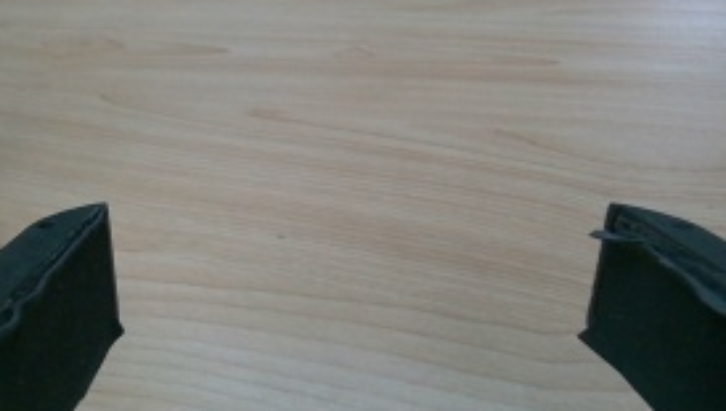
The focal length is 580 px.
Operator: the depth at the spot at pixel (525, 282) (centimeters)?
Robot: about 20.5 centimeters
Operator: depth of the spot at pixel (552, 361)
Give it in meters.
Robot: about 0.184 meters
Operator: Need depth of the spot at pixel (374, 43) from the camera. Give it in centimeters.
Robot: about 31.6 centimeters
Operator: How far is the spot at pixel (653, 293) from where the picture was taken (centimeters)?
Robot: about 8.4 centimeters
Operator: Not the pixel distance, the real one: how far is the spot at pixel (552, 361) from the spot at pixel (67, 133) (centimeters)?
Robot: about 24.5 centimeters
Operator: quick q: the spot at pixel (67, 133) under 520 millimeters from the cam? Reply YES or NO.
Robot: YES
